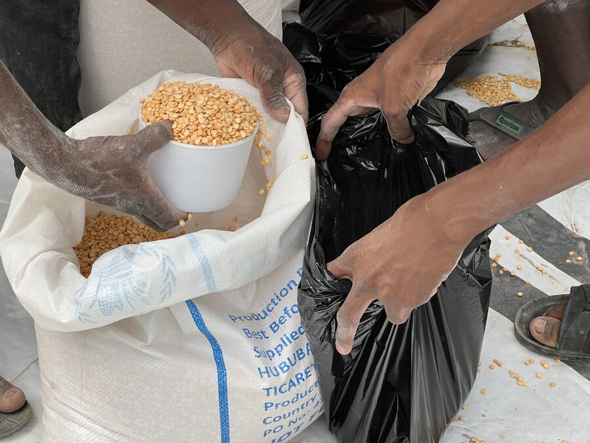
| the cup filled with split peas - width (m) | 0.146 |
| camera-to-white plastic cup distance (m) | 1.138 |
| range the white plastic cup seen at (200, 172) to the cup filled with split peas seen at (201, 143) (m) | 0.041 |
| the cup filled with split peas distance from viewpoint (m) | 1.114 |
